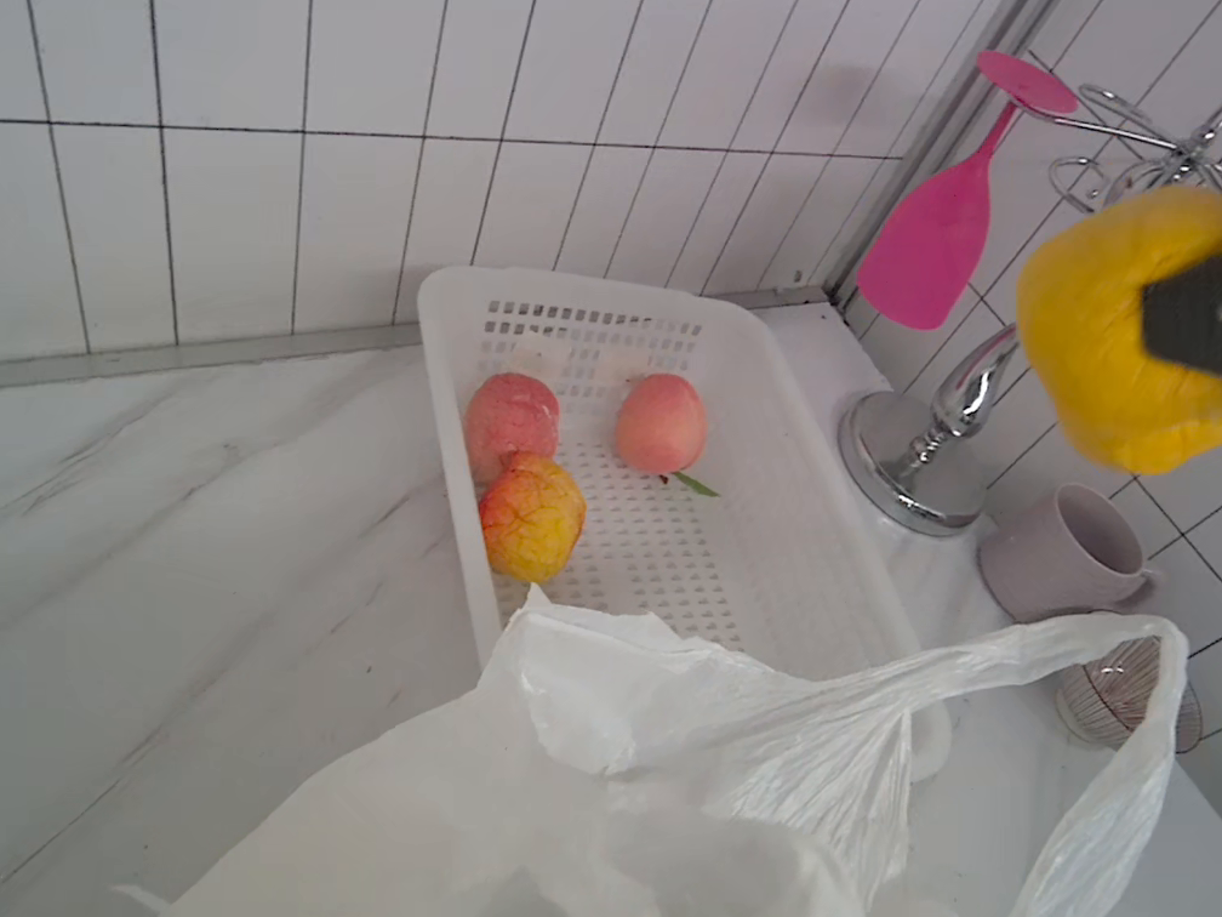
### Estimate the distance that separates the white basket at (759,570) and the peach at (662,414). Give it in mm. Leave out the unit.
123

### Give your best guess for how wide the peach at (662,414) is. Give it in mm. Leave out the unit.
64

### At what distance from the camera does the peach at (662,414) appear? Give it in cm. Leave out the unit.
57.5

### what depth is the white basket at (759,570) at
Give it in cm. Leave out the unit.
57.0

